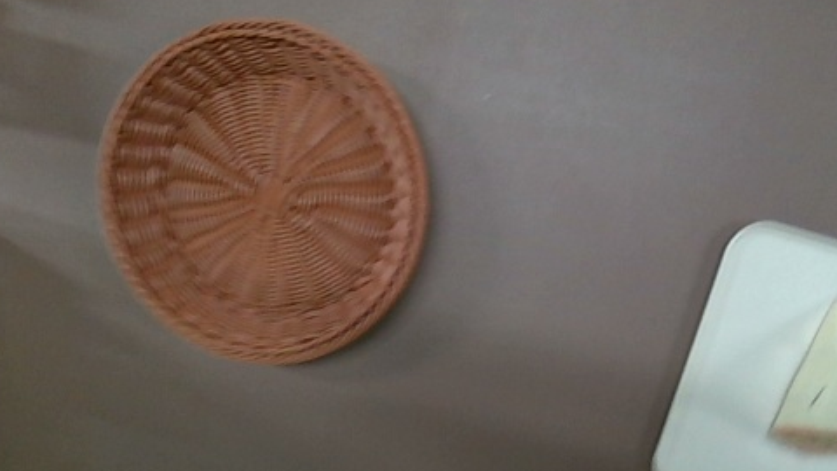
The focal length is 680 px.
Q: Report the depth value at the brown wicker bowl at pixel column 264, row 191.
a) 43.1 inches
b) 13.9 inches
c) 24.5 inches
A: c) 24.5 inches
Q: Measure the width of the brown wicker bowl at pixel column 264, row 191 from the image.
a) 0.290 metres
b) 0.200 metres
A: a) 0.290 metres
